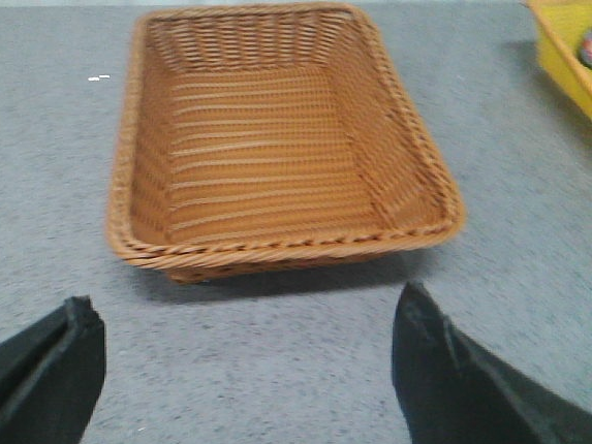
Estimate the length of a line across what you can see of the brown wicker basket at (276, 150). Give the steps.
True size ~ 24.0 cm
Edge pixels: (117, 153), (418, 116)
Size in pixels = sqrt((418 - 117)**2 + (153 - 116)**2) = 303 px
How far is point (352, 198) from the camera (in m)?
0.42
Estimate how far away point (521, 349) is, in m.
0.35
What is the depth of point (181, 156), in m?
0.46
